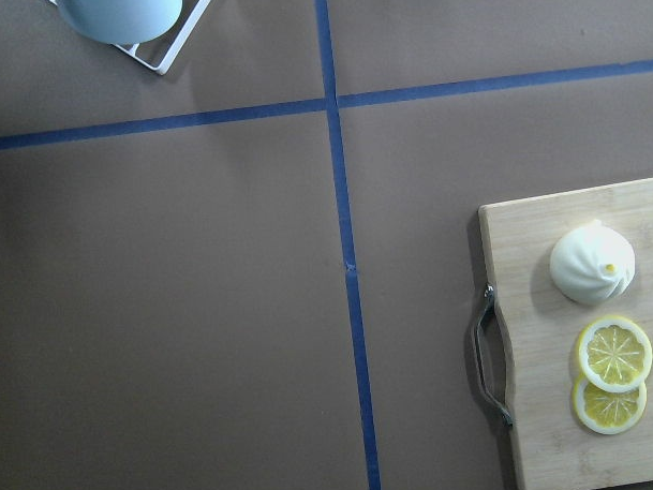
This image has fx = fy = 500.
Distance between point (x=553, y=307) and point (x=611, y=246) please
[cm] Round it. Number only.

6

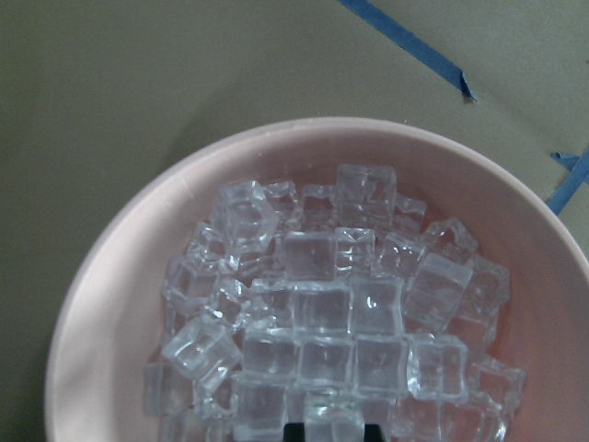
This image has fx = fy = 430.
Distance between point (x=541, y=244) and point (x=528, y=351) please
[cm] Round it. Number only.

6

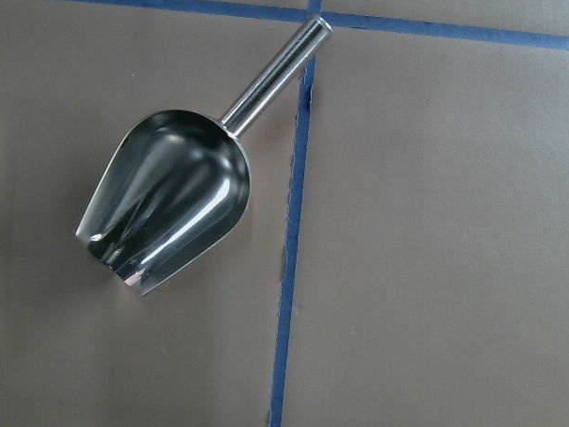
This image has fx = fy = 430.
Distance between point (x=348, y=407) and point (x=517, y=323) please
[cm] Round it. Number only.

15

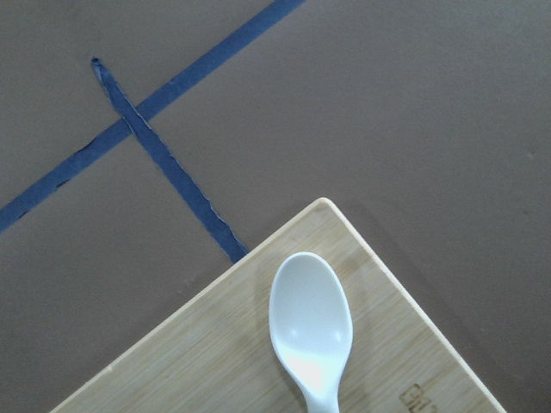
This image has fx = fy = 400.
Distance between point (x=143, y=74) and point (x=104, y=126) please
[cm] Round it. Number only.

3

